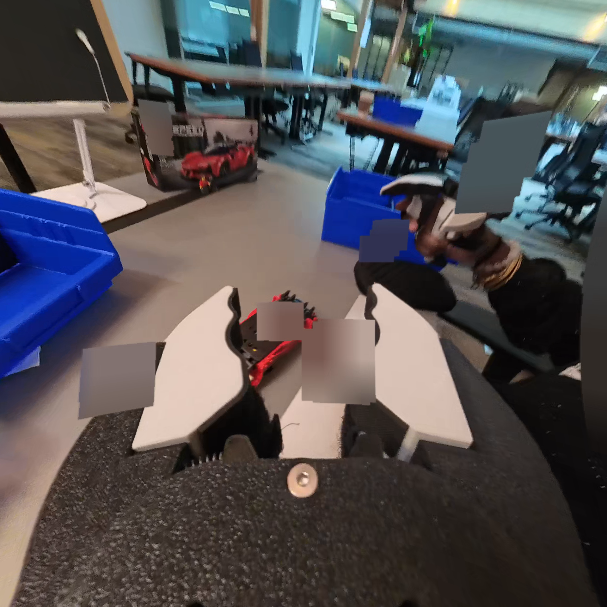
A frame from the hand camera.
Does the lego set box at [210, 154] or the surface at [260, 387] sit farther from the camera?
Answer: lego set box at [210, 154]
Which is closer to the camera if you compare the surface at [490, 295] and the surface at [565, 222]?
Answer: surface at [490, 295]
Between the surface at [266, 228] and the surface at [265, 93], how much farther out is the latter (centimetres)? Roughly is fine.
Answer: 208
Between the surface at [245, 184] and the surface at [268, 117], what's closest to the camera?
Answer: surface at [245, 184]
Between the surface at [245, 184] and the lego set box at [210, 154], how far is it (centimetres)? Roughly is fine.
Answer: 12
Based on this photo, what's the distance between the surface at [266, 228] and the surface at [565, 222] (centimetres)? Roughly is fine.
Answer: 392
